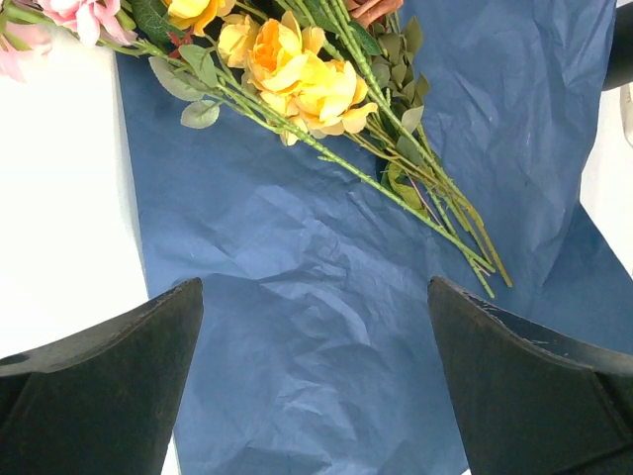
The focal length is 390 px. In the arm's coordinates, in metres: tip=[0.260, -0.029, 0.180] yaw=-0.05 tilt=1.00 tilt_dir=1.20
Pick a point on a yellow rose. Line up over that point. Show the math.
Yellow rose: pixel (238, 34)
Going straight down, the gripper lands at: (224, 271)
Error right in the picture ≈ -0.001 m
Error up in the picture ≈ 0.162 m
Picture right, in the arm's axes = (cos(yaw), sin(yaw)) = (cos(-0.05), sin(-0.05)) = (0.999, -0.050)
Picture up, in the arm's axes = (-sin(yaw), cos(yaw)) = (0.050, 0.999)
Move = error right * picture right + error up * picture up = -0.001 * (0.999, -0.050) + 0.162 * (0.050, 0.999) = (0.007, 0.162) m
Goal = tip + move = (0.260, -0.029) + (0.007, 0.162) = (0.267, 0.133) m
Length of the move = sqrt(0.007^2 + 0.162^2) = 0.162 m
Already lined up (within 0.02 m)? 0.162 >= 0.02, so no
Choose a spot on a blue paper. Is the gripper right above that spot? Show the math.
Blue paper: pixel (317, 378)
Going straight down, the gripper lands at: (224, 271)
Error right in the picture ≈ 0.079 m
Error up in the picture ≈ -0.092 m
Picture right, in the arm's axes = (cos(yaw), sin(yaw)) = (cos(-0.05), sin(-0.05)) = (0.999, -0.050)
Picture up, in the arm's axes = (-sin(yaw), cos(yaw)) = (0.050, 0.999)
Move = error right * picture right + error up * picture up = 0.079 * (0.999, -0.050) + (-0.092) * (0.050, 0.999) = (0.074, -0.096) m
Goal = tip + move = (0.260, -0.029) + (0.074, -0.096) = (0.334, -0.125) m
Length of the move = sqrt(0.074^2 + (-0.096)^2) = 0.121 m
Lined up (within 0.02 m)? 0.121 >= 0.02, so no
